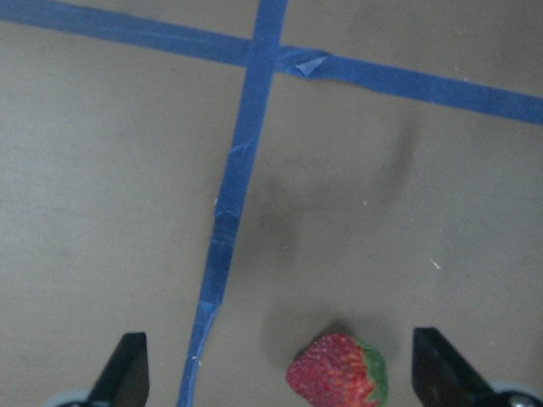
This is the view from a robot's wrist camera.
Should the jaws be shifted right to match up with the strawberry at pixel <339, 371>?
Yes.
